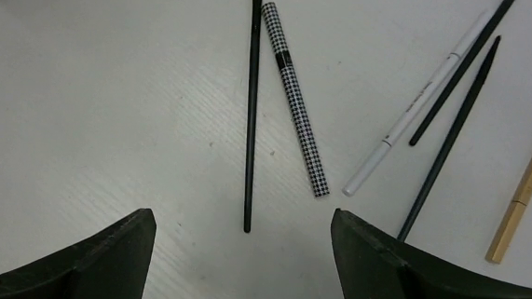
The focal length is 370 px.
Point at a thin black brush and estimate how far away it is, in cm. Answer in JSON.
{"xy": [251, 102], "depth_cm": 23.2}
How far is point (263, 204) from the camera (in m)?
0.228
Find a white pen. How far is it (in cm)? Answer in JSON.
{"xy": [413, 110], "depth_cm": 22.8}
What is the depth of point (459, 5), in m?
0.237
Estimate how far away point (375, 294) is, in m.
0.098
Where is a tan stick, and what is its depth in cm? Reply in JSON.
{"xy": [516, 205], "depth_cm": 21.9}
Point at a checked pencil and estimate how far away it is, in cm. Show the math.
Position in the image: (296, 98)
Endpoints: (267, 3), (322, 195)
Size in pixels = √((322 − 267)² + (195 − 3)²) = 200 px
Real size ≈ 12.7 cm
Distance = focal length × real size ÷ size in pixels = 370 × 12.7 ÷ 200 = 23.5 cm
